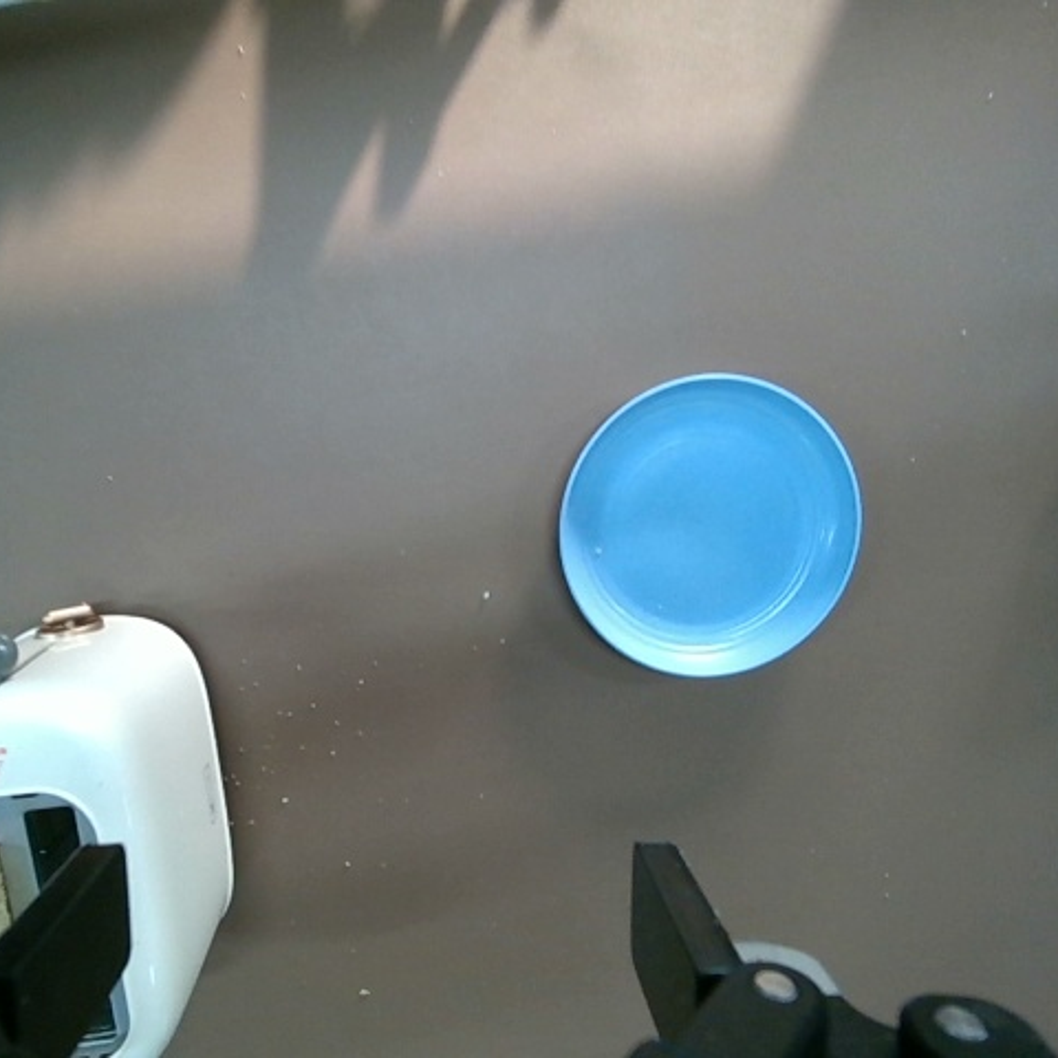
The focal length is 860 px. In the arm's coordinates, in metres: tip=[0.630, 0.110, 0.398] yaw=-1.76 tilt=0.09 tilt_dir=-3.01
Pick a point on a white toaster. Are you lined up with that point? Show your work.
White toaster: pixel (84, 748)
Going straight down, the gripper lands at: (403, 524)
Offset right in the image ~ -0.154 m
Offset up in the image ~ -0.078 m
Image right, in the arm's axes = (cos(yaw), sin(yaw)) = (cos(-1.76), sin(-1.76)) = (-0.188, -0.982)
Image up, in the arm's axes = (-sin(yaw), cos(yaw)) = (0.982, -0.188)
Move = offset right * image right + offset up * image up = -0.154 * (-0.188, -0.982) + (-0.078) * (0.982, -0.188) = (-0.048, 0.166) m
Goal = tip + move = (0.630, 0.110) + (-0.048, 0.166) = (0.582, 0.276) m
Length of the move = sqrt((-0.048)**2 + 0.166**2) = 0.173 m
Lined up (within 0.02 m)? 0.173 >= 0.02, so no
